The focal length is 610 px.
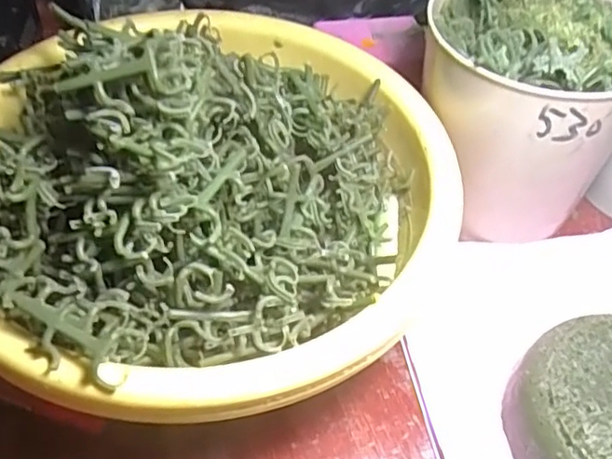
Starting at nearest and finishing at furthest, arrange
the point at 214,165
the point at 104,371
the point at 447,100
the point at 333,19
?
the point at 104,371
the point at 214,165
the point at 447,100
the point at 333,19

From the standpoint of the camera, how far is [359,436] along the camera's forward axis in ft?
0.93

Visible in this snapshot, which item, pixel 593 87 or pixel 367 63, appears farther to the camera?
pixel 367 63

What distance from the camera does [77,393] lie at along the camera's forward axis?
203 millimetres

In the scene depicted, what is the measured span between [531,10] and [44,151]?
0.23m

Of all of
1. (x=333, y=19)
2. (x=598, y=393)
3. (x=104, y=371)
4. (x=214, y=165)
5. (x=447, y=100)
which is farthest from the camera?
(x=333, y=19)

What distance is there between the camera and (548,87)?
0.868 feet

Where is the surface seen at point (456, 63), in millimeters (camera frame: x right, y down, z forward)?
(70, -77, 285)

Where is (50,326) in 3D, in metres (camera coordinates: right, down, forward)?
(-0.083, 0.032, 0.200)

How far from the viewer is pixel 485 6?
30.0 centimetres

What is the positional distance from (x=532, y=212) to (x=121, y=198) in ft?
0.71

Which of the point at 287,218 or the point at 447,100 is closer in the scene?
the point at 287,218

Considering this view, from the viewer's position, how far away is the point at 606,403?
0.26 meters

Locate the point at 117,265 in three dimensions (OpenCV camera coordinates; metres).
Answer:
(-0.068, 0.013, 0.222)

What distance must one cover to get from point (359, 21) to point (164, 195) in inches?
9.70

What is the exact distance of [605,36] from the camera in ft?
0.94

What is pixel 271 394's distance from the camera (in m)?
0.21

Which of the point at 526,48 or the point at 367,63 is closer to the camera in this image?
the point at 526,48

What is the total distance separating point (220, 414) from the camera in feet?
0.69

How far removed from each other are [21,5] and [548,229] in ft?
1.21

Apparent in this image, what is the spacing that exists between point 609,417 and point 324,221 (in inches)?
5.82

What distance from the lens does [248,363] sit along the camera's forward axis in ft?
0.70
